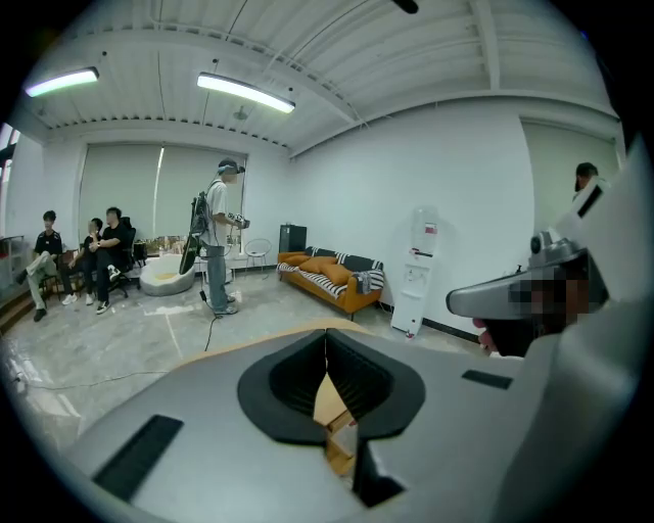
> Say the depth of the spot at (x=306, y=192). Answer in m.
2.975 m
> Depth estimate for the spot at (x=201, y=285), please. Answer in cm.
211.9 cm
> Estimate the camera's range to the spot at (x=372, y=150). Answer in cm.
185.3 cm
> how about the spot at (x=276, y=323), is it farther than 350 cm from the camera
No
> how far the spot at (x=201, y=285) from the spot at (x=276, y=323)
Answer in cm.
165.3 cm
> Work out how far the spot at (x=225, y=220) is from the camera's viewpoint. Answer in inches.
50.9 in
